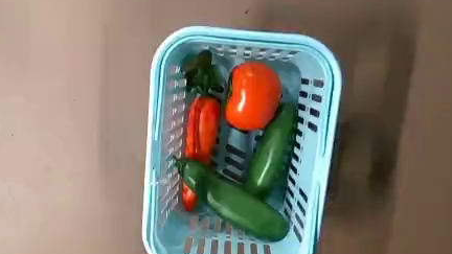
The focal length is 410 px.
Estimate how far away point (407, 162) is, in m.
0.585
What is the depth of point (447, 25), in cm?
54.4
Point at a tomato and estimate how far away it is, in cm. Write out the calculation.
Position in the image: (252, 95)
Endpoints: (247, 131), (261, 62)
Size in pixels = sqrt((261 - 247)^2 + (131 - 62)^2) = 70 px
Actual size: about 8.8 cm
Distance = focal length * actual size / size in pixels = 410 * 8.8 / 70 = 51.5 cm
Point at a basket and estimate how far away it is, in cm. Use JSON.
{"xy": [161, 226], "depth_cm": 49.6}
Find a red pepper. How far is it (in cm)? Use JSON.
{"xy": [201, 133], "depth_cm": 54.7}
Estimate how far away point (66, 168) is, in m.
0.609
